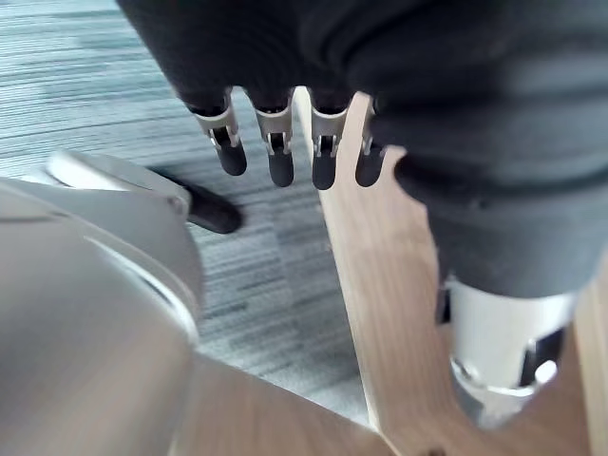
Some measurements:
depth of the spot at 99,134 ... 50 centimeters.
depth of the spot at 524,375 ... 6 centimeters.
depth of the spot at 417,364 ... 63 centimeters.
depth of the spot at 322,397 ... 63 centimeters.
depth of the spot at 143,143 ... 52 centimeters.
